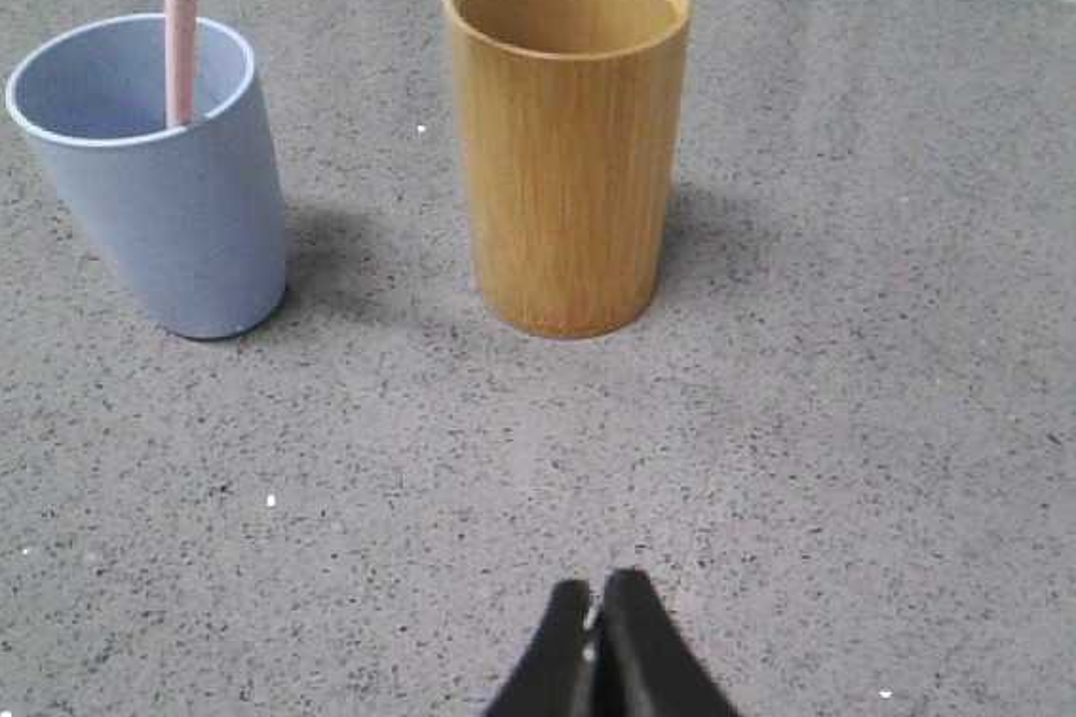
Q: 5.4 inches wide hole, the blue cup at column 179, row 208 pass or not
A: Yep.
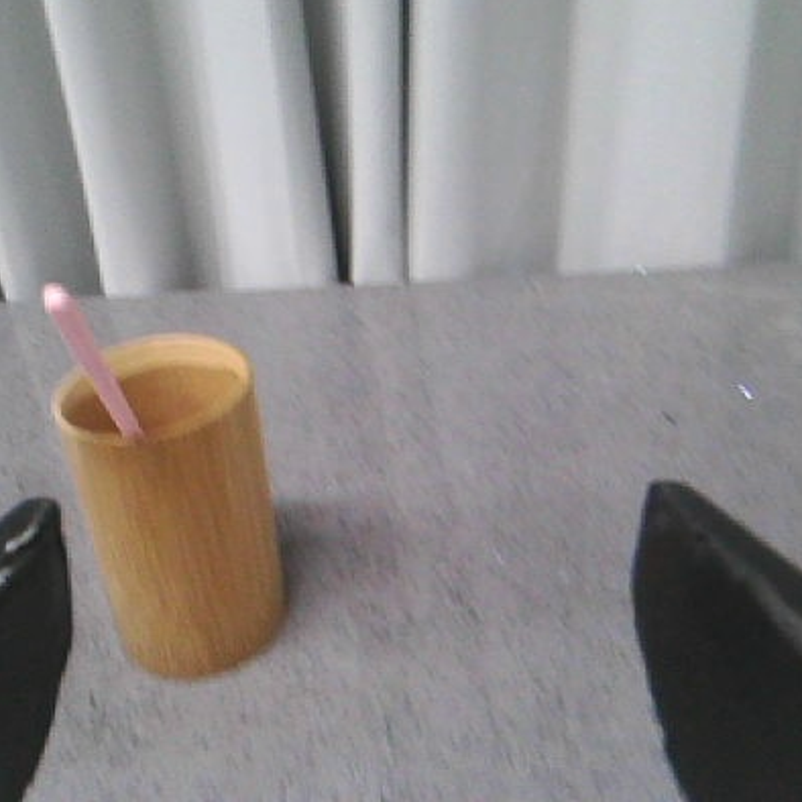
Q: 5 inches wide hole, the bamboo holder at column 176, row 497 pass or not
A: Yep.
